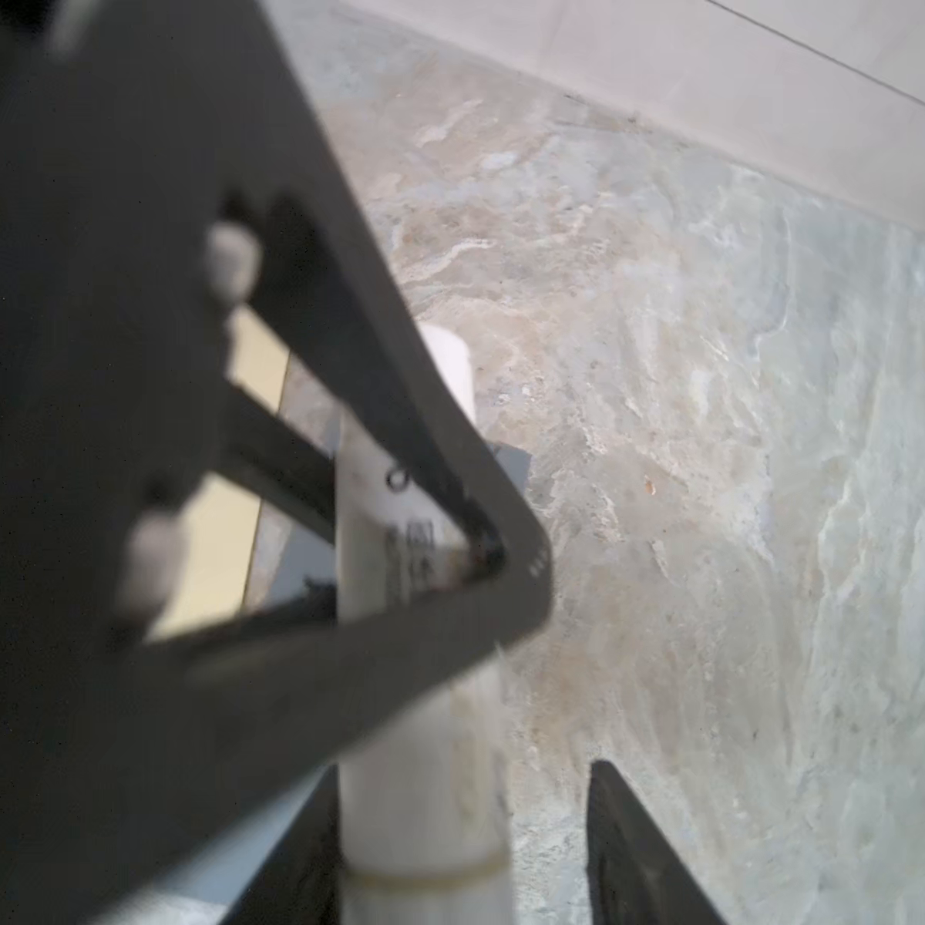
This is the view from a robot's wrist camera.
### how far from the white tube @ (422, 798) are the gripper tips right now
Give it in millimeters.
The gap is 32 mm.

